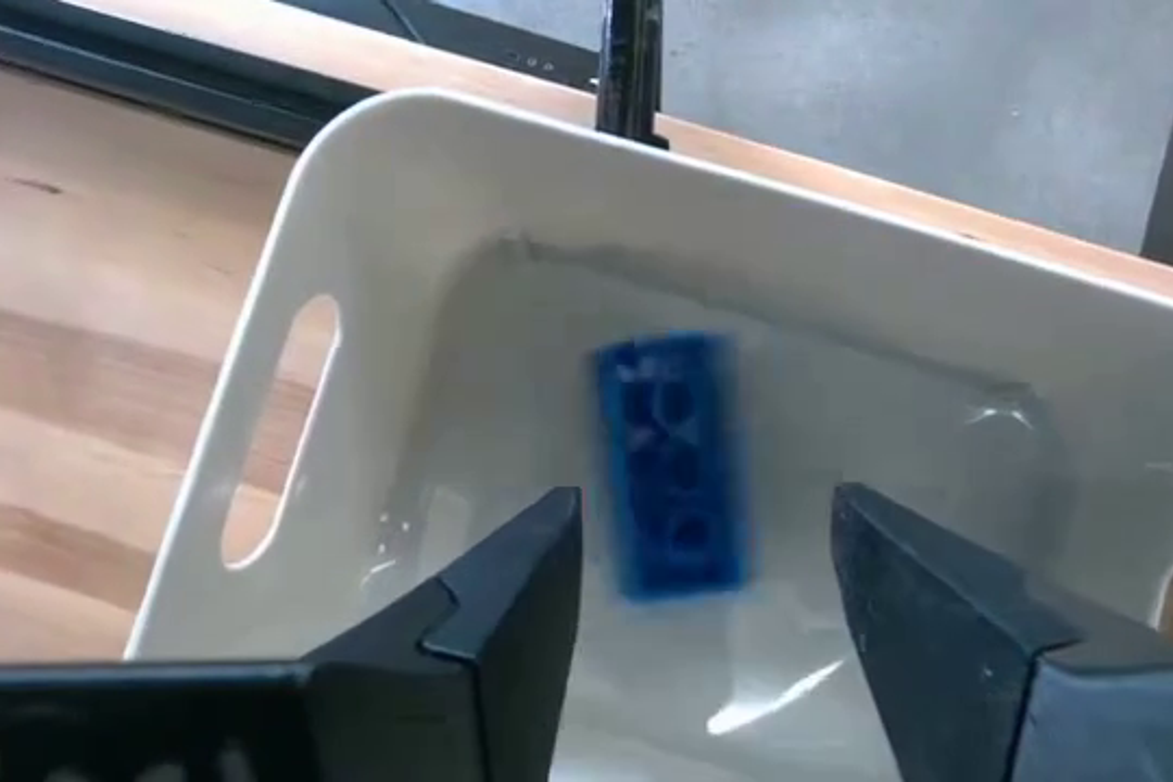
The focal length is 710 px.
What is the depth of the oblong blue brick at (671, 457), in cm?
19.9
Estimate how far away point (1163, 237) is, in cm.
93.8
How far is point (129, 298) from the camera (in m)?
0.207
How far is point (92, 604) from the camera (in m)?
0.201
